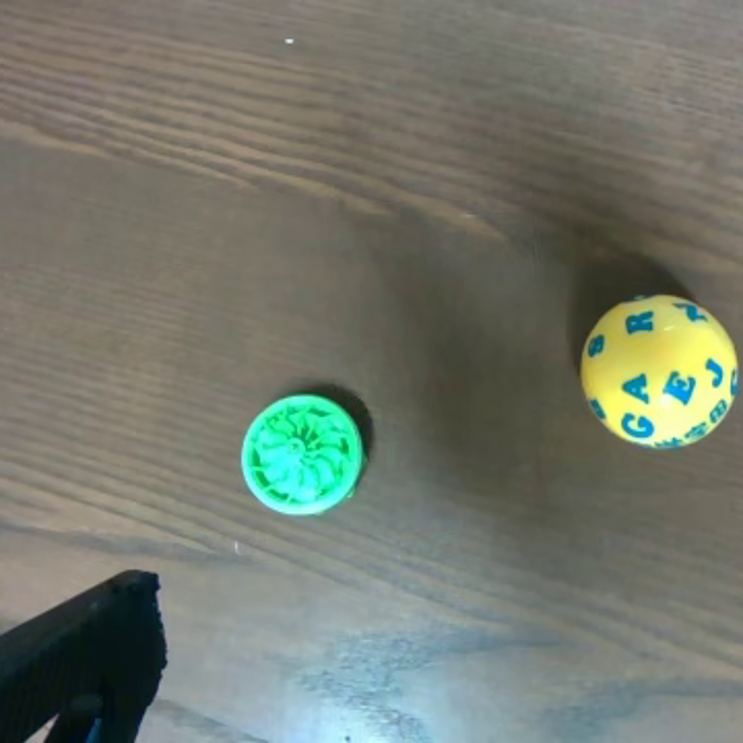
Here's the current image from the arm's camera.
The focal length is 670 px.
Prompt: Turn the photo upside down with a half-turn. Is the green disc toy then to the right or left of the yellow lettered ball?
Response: right

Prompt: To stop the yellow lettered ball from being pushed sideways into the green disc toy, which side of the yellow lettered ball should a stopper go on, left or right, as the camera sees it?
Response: left

